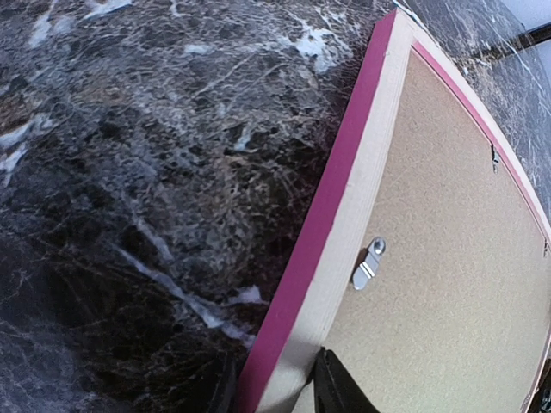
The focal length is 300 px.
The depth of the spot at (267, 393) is 81 millimetres.
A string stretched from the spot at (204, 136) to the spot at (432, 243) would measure 112 millimetres.
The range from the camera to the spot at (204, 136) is 98 millimetres.
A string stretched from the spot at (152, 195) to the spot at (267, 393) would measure 73 millimetres.
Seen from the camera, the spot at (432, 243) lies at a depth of 125 millimetres.
